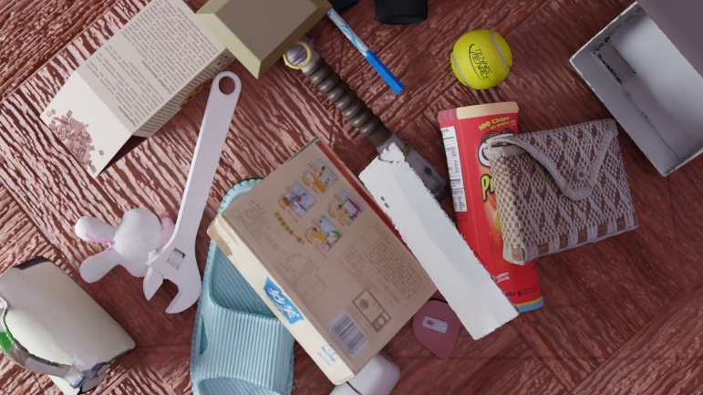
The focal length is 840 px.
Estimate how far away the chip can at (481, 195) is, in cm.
88.9
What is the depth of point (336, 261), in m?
0.84
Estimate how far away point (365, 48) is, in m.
0.93
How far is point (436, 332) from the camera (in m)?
0.90
